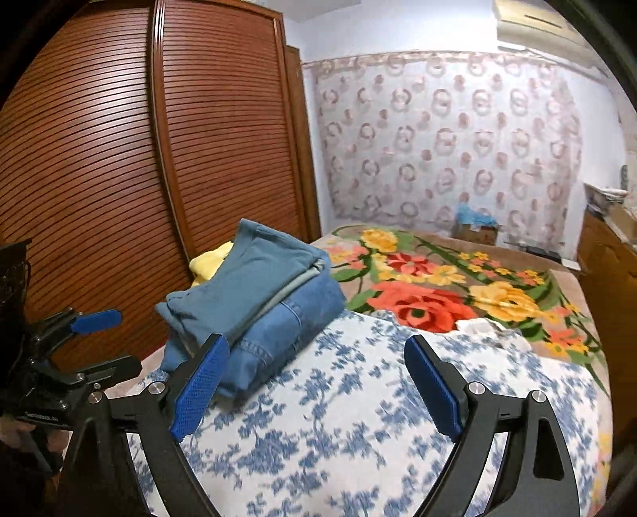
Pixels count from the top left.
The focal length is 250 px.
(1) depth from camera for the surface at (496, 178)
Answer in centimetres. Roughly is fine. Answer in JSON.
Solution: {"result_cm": 134}
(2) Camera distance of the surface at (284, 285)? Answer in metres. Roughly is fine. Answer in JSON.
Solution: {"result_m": 0.33}
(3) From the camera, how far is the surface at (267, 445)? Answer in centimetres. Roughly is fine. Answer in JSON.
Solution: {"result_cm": 23}
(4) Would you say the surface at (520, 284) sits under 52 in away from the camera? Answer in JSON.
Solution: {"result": true}
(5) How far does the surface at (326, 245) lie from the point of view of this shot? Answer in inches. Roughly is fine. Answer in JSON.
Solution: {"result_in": 49}
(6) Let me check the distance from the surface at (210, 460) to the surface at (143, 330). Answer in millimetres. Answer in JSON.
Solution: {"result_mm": 714}
